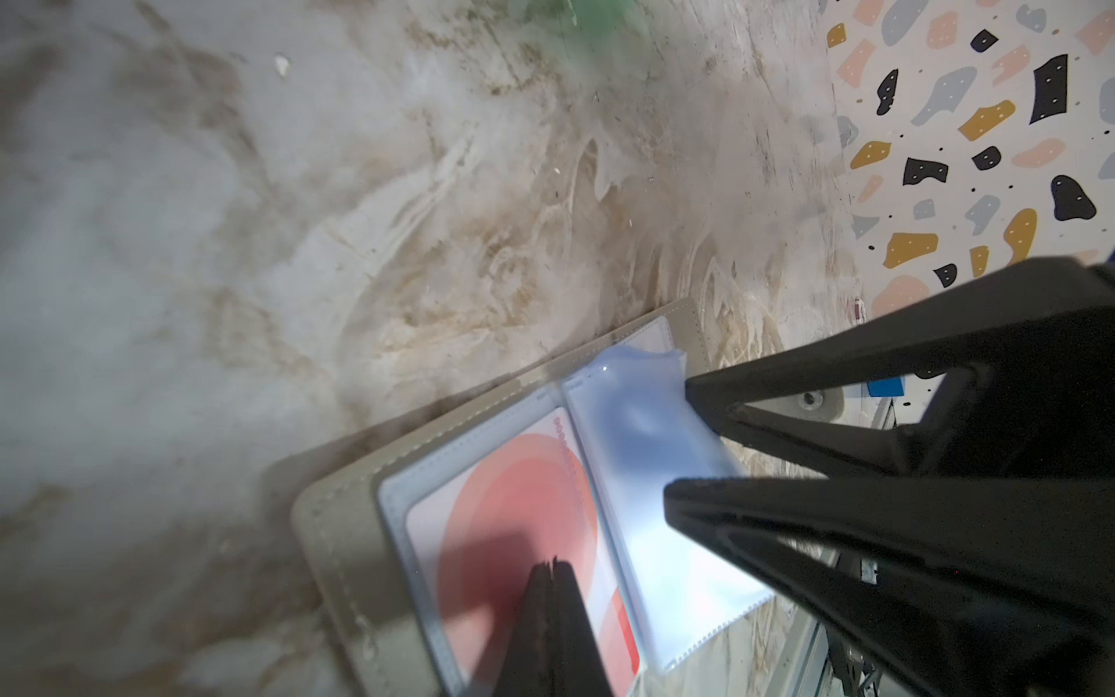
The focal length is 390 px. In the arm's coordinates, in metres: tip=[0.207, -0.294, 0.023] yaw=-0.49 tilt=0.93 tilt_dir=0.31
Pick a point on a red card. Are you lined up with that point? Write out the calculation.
Red card: at (513, 482)
Spot straight below the gripper: (510, 576)
Gap right in the image ≈ -0.004 m
Gap up in the image ≈ 0.024 m
Image right, in the arm's axes = (cos(yaw), sin(yaw)) = (cos(-0.49), sin(-0.49)) = (0.882, -0.471)
Image up, in the arm's axes = (-sin(yaw), cos(yaw)) = (0.471, 0.882)
Move = gap right × image right + gap up × image up = -0.004 × (0.882, -0.471) + 0.024 × (0.471, 0.882) = (0.008, 0.023) m
Target = tip + move = (0.207, -0.294) + (0.008, 0.023) = (0.215, -0.271) m
Length of the move = √(0.008² + 0.023²) = 0.024 m
Lined up (within 0.02 m)? 0.024 ≥ 0.02, so no
